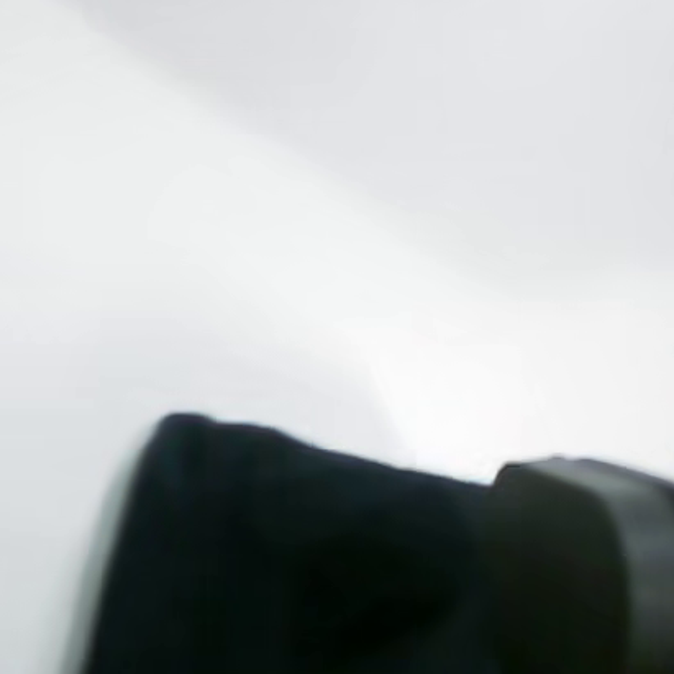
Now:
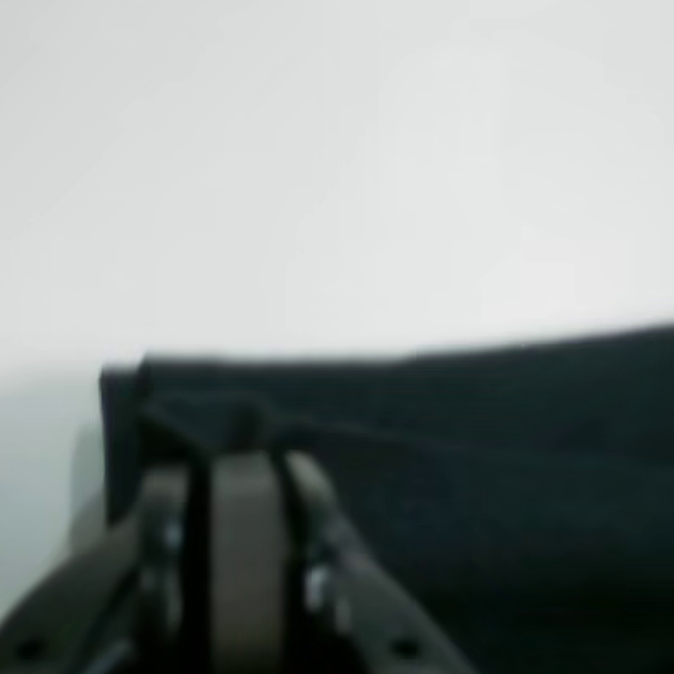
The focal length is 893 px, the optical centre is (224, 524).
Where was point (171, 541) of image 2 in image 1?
on the gripper
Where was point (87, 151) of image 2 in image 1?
out of view
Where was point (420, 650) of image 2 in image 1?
on the gripper
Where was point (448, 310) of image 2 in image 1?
out of view
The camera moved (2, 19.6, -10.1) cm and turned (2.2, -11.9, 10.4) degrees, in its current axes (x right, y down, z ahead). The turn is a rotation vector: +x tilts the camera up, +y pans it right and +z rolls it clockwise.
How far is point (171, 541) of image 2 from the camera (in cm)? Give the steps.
Match in image 1: it moves with the camera, so can't triangulate
Estimated depth ~ 10.5 cm
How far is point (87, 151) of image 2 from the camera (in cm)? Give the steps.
Match in image 1: out of view, so can't triangulate
Estimated depth ~ 21.4 cm
